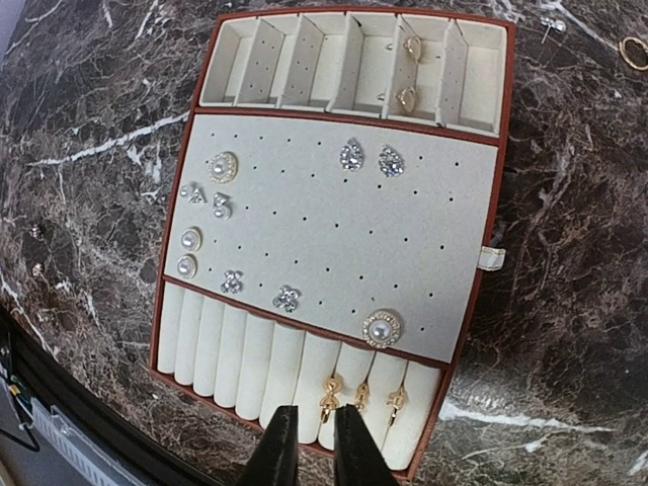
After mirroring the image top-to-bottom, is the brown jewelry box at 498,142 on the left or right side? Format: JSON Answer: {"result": "right"}
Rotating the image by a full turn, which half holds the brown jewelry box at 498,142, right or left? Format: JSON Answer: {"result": "right"}
